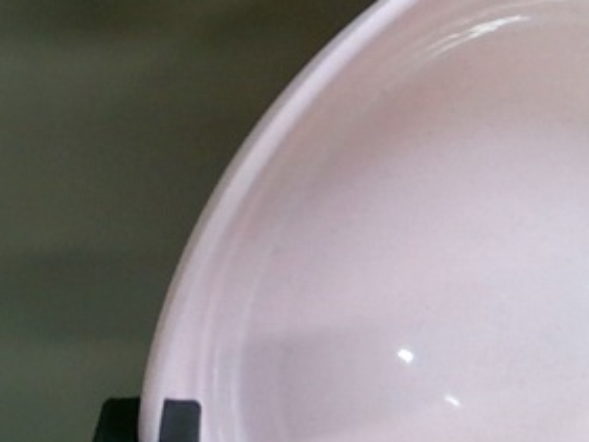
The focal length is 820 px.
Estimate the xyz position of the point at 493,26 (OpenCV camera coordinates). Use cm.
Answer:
(3.8, -3.8, 16.0)

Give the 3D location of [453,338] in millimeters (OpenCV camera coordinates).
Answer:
(35, 26, 190)

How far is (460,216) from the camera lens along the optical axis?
177 mm

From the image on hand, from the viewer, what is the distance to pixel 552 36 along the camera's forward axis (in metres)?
0.165

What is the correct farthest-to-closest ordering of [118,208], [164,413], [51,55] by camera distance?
[118,208] > [51,55] > [164,413]

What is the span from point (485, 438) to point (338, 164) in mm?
83

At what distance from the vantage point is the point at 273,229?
16.3 centimetres

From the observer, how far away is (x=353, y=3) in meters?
0.206

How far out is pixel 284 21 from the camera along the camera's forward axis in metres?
0.204

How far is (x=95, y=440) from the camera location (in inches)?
5.68

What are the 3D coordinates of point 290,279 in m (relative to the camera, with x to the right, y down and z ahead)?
(-0.001, 0.012, 0.169)

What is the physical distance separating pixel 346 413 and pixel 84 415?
0.315 feet

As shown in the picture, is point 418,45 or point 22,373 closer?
point 418,45

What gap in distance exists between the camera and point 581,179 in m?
0.182

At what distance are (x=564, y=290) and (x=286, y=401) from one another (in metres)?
0.068

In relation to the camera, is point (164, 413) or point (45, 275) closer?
point (164, 413)

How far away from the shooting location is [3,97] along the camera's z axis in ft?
0.650

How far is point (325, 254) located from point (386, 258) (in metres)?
0.014

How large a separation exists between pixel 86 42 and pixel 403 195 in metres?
0.087

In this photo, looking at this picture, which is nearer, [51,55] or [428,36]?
[428,36]

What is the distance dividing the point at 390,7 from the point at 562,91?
4.5 centimetres

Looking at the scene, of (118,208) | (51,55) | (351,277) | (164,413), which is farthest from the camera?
(118,208)

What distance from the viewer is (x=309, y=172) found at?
0.160 meters
